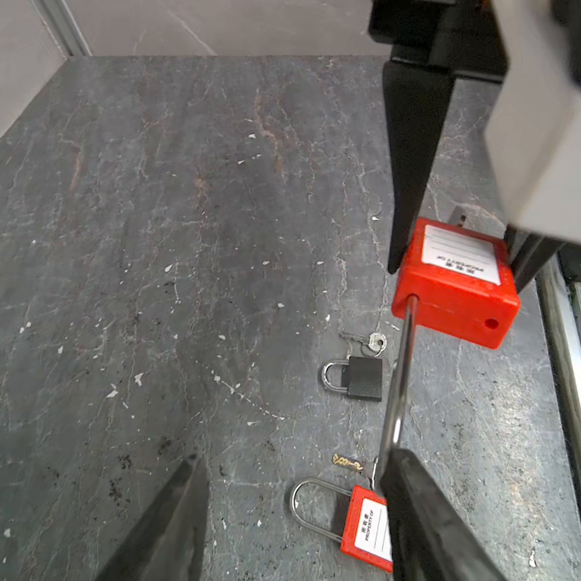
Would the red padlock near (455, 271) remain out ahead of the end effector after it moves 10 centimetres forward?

No.

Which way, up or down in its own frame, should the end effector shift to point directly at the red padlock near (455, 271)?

It's up in the gripper's frame.

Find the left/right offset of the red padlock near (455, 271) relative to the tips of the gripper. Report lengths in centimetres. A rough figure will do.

Just about 6 centimetres right.

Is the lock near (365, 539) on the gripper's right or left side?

The lock near (365, 539)? right.

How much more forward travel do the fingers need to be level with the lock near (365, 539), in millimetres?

Approx. 90 millimetres.

